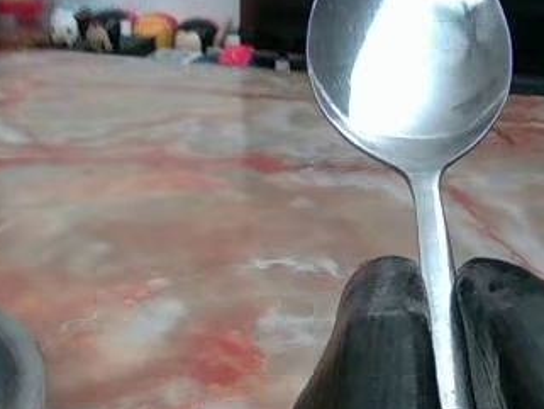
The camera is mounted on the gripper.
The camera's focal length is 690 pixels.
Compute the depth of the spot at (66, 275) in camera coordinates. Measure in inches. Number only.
14.7
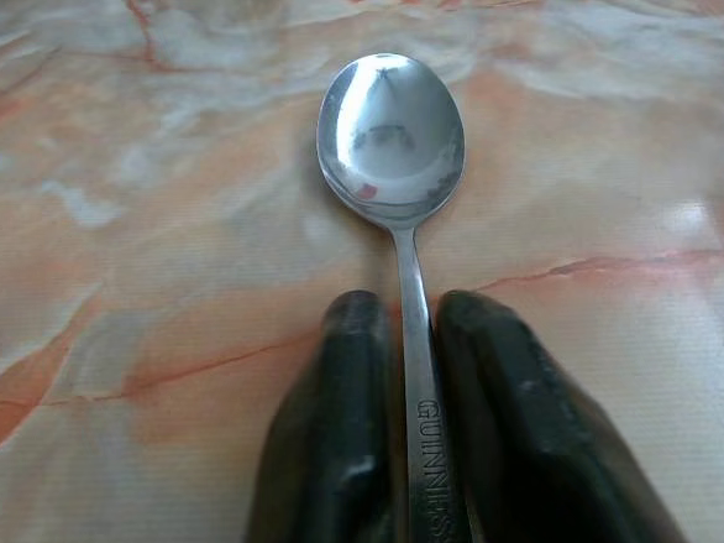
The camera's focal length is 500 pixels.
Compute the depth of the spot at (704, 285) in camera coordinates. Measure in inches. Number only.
4.2
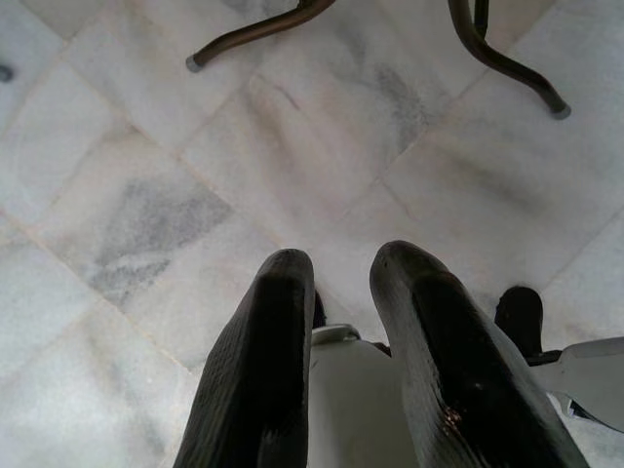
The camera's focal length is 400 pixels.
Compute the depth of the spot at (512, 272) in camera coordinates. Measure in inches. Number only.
24.7
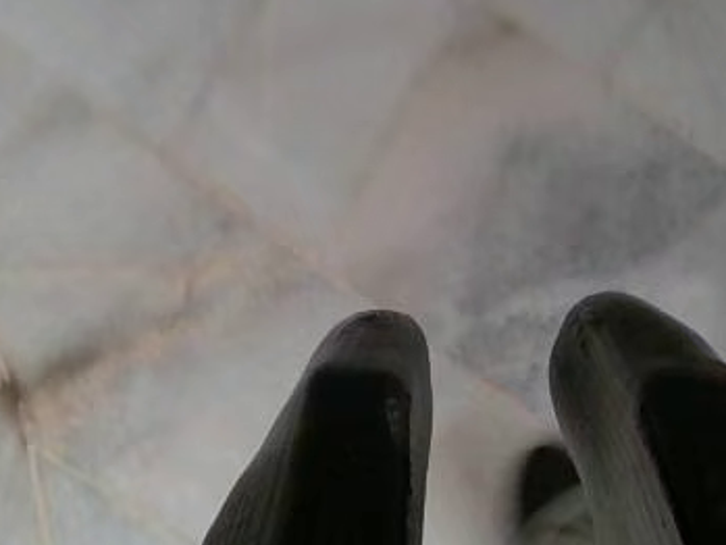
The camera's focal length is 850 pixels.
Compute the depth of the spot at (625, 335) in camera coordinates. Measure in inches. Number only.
3.3
